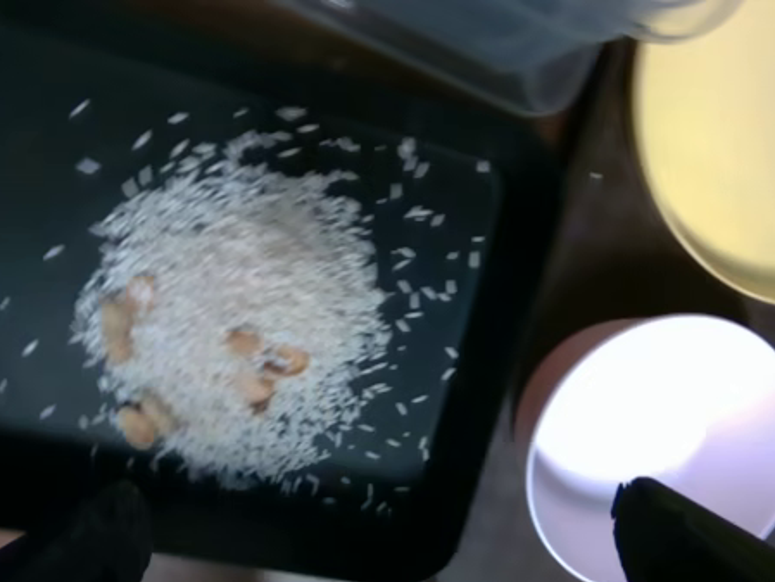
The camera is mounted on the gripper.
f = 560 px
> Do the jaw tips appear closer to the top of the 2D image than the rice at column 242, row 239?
no
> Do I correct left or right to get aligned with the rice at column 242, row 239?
left
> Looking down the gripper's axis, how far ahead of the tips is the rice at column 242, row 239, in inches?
5.7 inches
